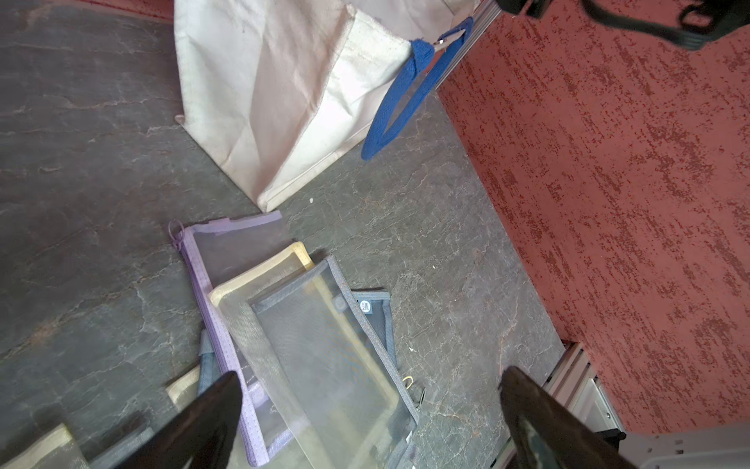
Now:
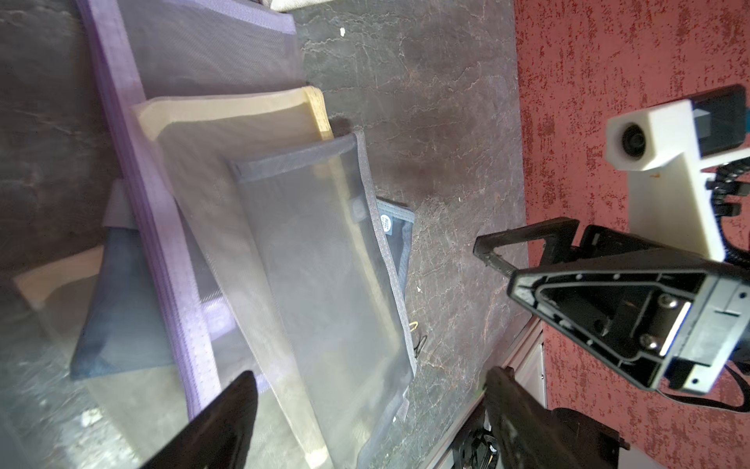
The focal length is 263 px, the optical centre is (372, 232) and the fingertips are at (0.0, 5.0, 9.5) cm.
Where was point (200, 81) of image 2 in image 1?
[235, 266]
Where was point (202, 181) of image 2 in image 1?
[241, 318]
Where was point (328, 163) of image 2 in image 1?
[312, 281]
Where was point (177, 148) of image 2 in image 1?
[227, 306]
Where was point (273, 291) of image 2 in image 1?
[287, 371]
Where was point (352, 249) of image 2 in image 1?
[340, 331]
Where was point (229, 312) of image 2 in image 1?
[263, 389]
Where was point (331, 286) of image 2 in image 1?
[327, 360]
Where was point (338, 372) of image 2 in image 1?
[345, 424]
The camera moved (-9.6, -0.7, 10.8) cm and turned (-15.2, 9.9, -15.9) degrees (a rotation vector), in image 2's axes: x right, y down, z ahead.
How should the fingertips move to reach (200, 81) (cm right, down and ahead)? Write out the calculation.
Match in image 1: (235, 266)
Lens distortion: small, but non-square pixels can throw off triangulation
Estimated depth ≈ 15.4 cm
Right of the camera ≈ -10.1 cm
Down from the camera ≈ -8.3 cm
Offset = (right, down, depth) − fingertips = (-10.1, -8.3, 15.4) − (0.0, 5.0, 9.5) = (-10.1, -13.3, 5.9) cm
Between the fingers? no
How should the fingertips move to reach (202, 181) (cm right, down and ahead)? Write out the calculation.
Match in image 1: (241, 318)
Lens distortion: small, but non-square pixels can throw off triangulation
Estimated depth ≈ 13.4 cm
Right of the camera = (x − centre x) × depth ÷ focal length = (202 − 372) × 13.4 ÷ 263 = -8.7 cm
Down from the camera = (y − centre y) × depth ÷ focal length = (181 − 232) × 13.4 ÷ 263 = -2.6 cm
Offset = (right, down, depth) − fingertips = (-8.7, -2.6, 13.4) − (0.0, 5.0, 9.5) = (-8.7, -7.6, 3.9) cm
Between the fingers? no
